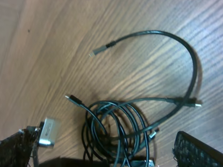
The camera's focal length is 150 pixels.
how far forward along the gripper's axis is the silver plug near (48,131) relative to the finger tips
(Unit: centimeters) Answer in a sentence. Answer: Only counting the approach direction, the silver plug near (48,131) is forward of the fingertip plane by 10.5 cm.
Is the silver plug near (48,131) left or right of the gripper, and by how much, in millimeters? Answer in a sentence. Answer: Measured sideways from the fingers, the position of the silver plug near (48,131) is 87 mm left.
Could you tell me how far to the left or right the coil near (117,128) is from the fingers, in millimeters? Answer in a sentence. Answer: The arm's lateral step to align the jaws with the coil near (117,128) is 18 mm right.
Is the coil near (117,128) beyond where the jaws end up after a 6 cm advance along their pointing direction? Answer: Yes
